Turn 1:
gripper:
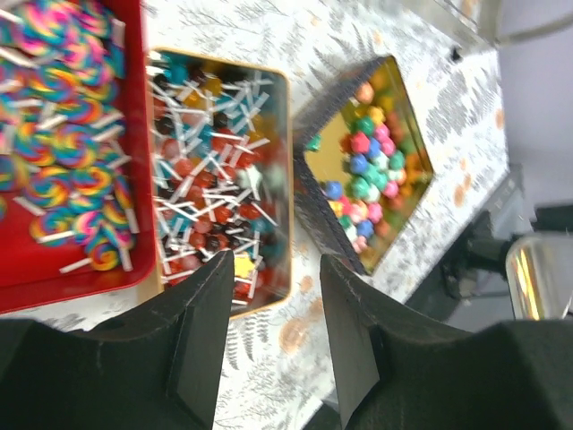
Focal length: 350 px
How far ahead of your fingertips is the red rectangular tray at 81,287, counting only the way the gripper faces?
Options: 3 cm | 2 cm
2 cm
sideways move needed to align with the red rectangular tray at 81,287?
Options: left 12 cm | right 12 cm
left 12 cm
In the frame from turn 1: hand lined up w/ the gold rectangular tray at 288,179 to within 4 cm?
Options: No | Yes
No
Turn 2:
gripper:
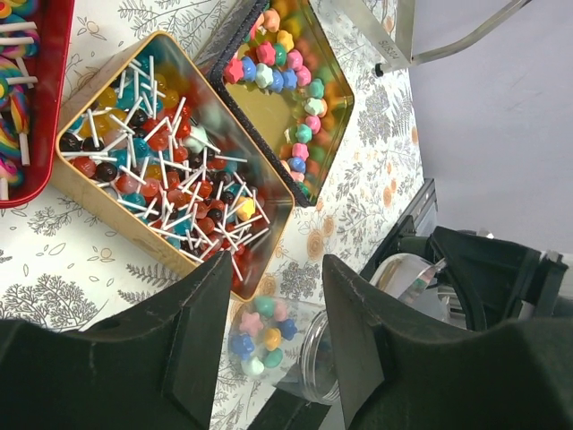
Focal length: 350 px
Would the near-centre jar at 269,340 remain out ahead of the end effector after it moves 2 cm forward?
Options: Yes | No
Yes
